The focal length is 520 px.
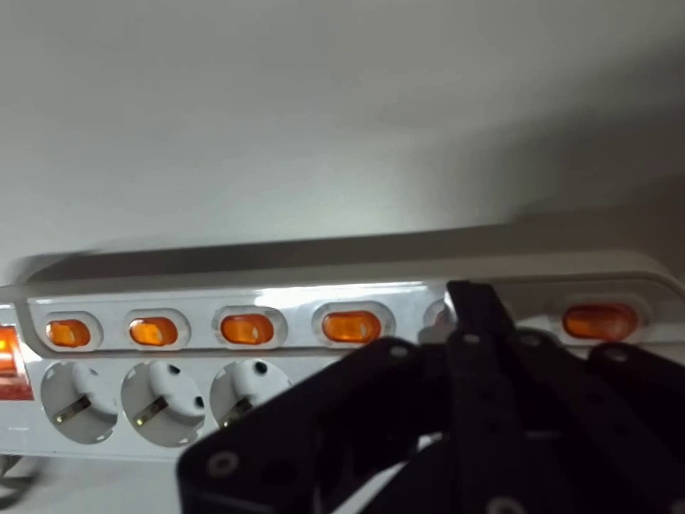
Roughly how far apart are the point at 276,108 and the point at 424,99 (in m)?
0.062

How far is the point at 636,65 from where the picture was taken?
0.178 m

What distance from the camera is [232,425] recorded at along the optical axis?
0.318ft

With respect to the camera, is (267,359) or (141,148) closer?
(267,359)

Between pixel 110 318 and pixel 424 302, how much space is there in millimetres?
130

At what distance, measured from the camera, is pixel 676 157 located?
18.1cm

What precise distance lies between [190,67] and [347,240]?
0.098 m

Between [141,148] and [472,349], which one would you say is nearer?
[472,349]

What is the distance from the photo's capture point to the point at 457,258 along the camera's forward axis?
21.1cm

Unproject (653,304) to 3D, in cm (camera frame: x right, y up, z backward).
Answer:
(9.9, -1.5, -16.0)

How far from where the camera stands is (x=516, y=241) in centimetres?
20.4

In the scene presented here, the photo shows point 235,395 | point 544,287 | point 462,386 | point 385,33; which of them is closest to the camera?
point 462,386

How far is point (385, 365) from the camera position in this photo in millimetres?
114

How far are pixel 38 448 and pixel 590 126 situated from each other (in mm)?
271

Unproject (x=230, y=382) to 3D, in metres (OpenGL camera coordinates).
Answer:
(-0.046, -0.052, -0.221)

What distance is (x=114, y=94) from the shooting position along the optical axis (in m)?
0.240

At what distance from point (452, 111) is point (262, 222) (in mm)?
94

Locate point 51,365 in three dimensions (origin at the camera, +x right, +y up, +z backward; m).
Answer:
(-0.124, -0.047, -0.233)

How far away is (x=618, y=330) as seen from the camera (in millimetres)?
165

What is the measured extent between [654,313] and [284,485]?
0.133m

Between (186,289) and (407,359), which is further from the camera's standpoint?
(186,289)

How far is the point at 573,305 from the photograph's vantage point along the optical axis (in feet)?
0.549

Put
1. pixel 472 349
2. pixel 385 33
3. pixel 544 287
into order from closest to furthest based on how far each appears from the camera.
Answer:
pixel 472 349 → pixel 544 287 → pixel 385 33
